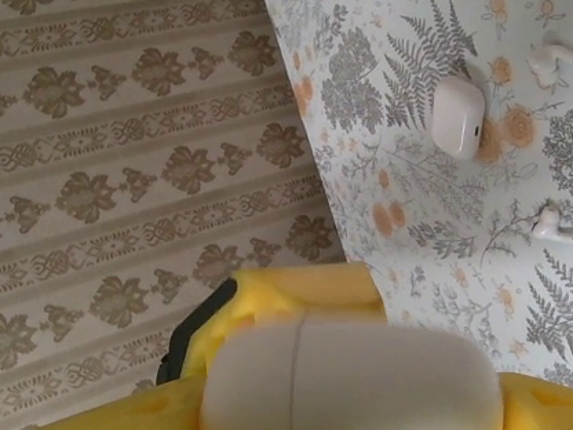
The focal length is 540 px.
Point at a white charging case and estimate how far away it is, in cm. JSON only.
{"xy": [457, 102], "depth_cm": 38.6}
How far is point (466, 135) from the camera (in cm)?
39.2
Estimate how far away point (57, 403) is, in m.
0.659
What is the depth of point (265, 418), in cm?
7.5
